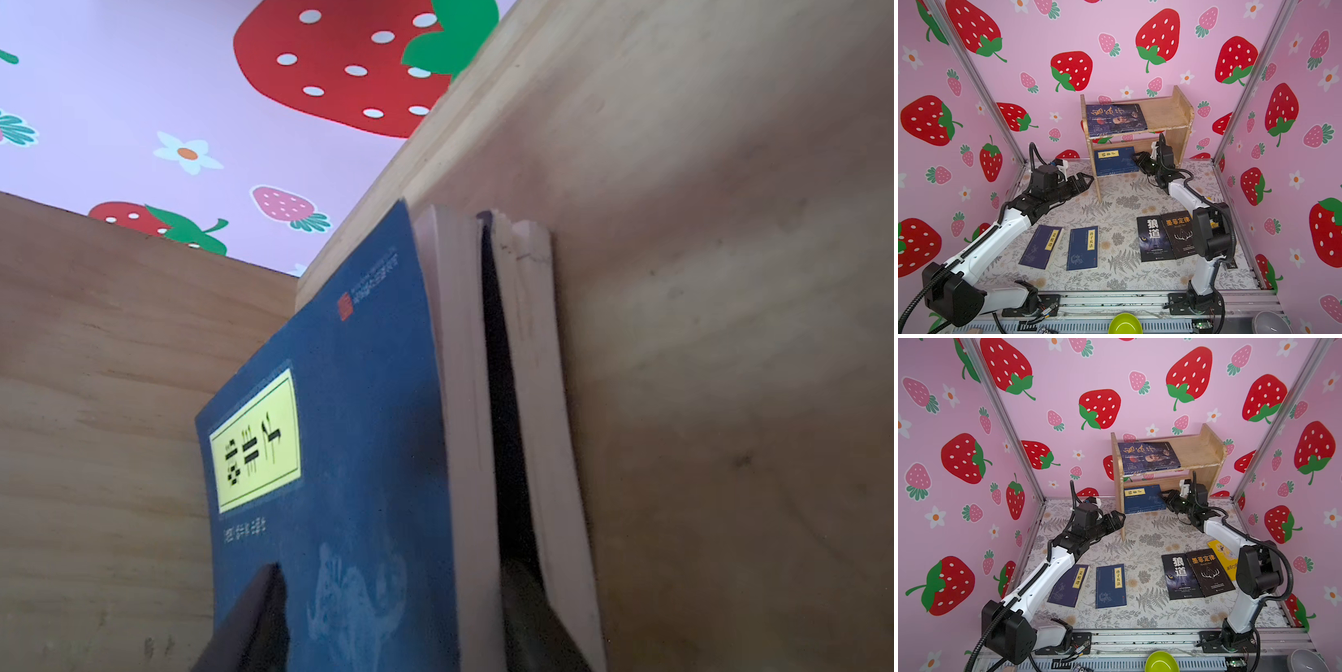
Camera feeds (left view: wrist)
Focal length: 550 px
Query: For this frame, decide whether the end effector is aligned with the navy book at (346, 399) to within 1 inch. Write 1 for yes and 0 for no.
Result: 1
